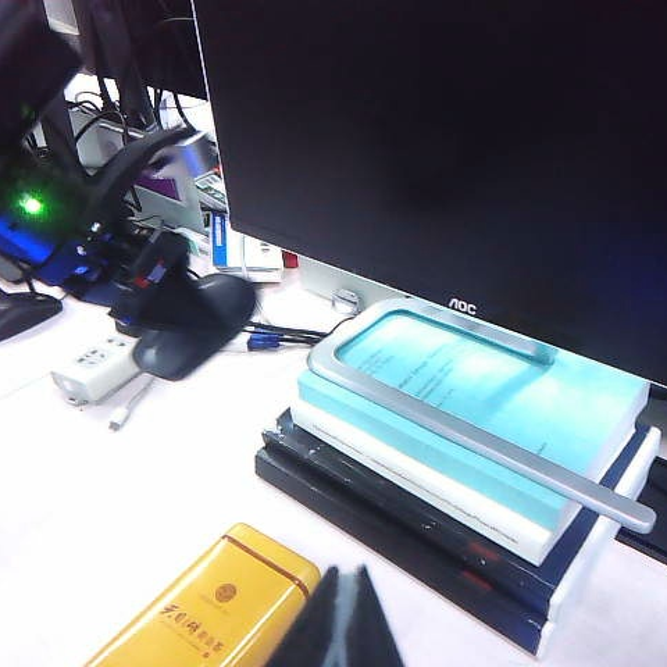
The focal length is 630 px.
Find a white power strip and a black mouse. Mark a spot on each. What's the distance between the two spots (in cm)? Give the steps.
White power strip: at (106, 367), depth ≈ 69.0 cm
Black mouse: at (6, 316), depth ≈ 78.9 cm
Difference in the image plane ≈ 18.0 cm
Depth difference = 78.9 - 69.0 = 9.9 cm
Distance = √(difference in the image plane² + depth difference²) = √(18.0² + 9.9²) = 20.5 cm
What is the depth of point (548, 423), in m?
0.509
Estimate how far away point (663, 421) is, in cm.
65.5
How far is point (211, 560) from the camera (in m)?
0.452
